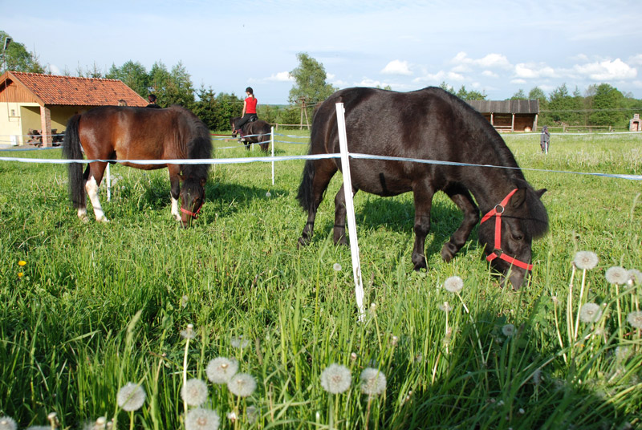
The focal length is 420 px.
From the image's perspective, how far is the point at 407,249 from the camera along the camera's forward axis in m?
4.59

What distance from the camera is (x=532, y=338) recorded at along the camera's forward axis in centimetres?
222

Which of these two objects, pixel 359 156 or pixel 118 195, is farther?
pixel 118 195

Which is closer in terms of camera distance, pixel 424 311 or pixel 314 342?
pixel 314 342

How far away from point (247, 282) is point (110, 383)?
1.52m

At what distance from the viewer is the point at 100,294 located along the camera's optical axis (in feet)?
9.16

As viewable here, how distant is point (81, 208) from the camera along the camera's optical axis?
19.1ft

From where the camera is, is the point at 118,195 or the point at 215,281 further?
the point at 118,195

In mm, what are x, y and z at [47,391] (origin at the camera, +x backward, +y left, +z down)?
(-1778, 1165, 754)

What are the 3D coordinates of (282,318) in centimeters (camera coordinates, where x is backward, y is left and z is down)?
(-178, 17, 44)

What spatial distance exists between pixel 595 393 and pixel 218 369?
1.39 m

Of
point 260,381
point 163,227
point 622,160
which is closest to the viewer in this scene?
point 260,381

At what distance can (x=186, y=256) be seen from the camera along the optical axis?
3.45m

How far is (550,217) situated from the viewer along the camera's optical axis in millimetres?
5746

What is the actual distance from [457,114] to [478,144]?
14.1 inches

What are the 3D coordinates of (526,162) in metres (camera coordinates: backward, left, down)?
(-13.02, -6.43, -1.64)

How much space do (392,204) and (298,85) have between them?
76.6 meters

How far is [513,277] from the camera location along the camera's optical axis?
356 cm

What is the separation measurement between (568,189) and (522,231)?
5860mm

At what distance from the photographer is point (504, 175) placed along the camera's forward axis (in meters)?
3.79

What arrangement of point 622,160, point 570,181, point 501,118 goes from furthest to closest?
point 501,118, point 622,160, point 570,181

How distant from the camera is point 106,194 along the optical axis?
7.01 m

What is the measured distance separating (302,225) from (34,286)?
10.4 feet
